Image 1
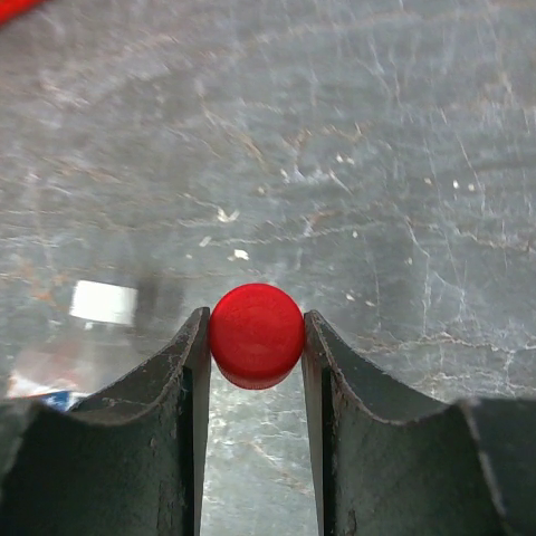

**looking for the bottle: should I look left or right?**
left

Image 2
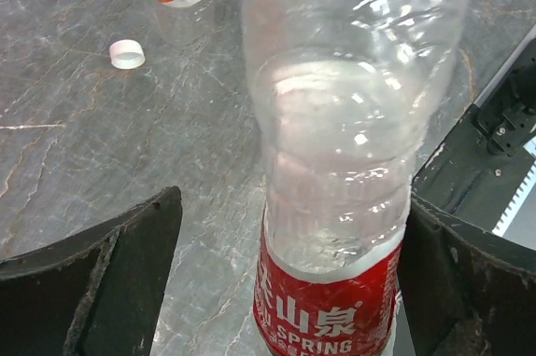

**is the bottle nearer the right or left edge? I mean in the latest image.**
right

